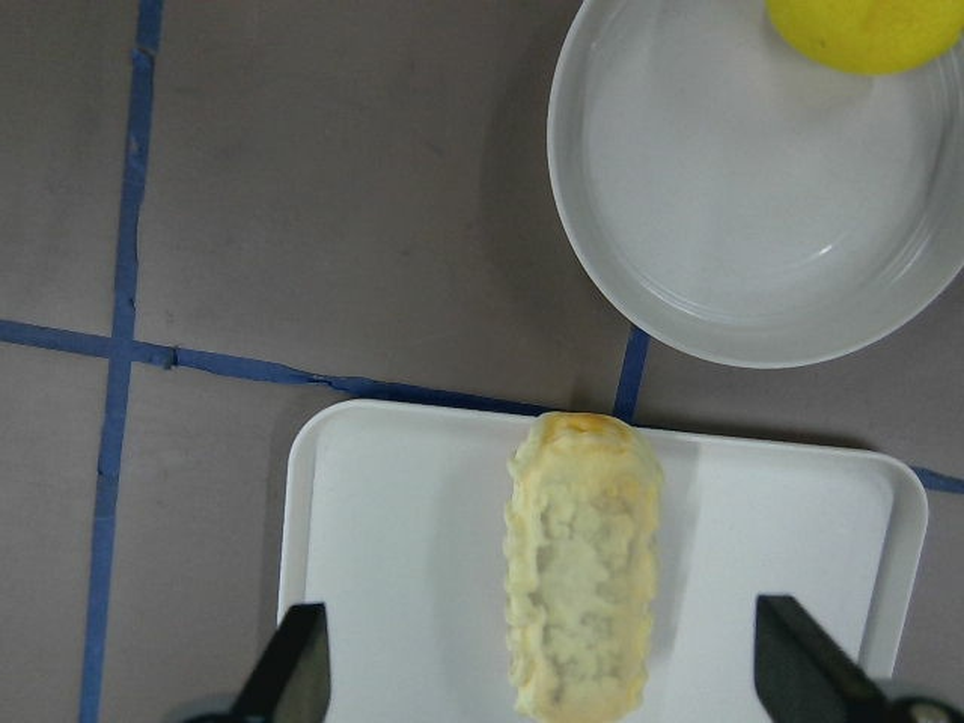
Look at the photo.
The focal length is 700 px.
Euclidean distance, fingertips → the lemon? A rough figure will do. 25 centimetres.
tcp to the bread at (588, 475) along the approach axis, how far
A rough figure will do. 13 centimetres.
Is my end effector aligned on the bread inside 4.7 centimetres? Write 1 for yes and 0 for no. 1
